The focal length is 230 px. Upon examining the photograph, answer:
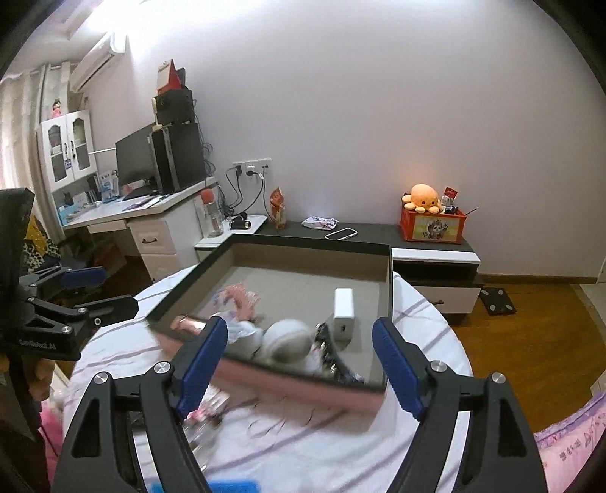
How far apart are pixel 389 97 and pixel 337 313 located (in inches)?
46.20

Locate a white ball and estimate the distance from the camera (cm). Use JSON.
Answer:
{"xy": [288, 339], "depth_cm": 19.5}

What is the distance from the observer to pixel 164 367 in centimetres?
6.9

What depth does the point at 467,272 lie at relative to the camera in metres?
0.943

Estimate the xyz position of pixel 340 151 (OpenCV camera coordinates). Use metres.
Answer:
(0.222, -0.573, 1.125)

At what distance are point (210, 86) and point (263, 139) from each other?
19.94 inches

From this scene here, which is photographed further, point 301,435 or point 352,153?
point 352,153

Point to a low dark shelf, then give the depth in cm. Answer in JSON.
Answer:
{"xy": [417, 246], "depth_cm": 102.8}

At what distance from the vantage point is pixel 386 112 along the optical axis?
0.955m

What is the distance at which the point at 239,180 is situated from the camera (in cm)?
132.3

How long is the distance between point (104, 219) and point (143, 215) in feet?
1.366

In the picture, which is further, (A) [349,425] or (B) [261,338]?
(B) [261,338]

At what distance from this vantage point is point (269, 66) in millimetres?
931

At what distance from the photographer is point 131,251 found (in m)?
1.950

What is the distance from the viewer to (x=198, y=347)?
3.32 inches

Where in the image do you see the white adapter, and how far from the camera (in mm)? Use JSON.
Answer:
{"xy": [344, 306], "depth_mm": 258}

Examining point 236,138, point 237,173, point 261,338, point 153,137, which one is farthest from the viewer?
point 237,173

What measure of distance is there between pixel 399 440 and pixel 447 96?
138.5cm

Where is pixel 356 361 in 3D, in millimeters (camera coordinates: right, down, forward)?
(63, 112, 235)

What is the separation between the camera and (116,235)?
1880 millimetres
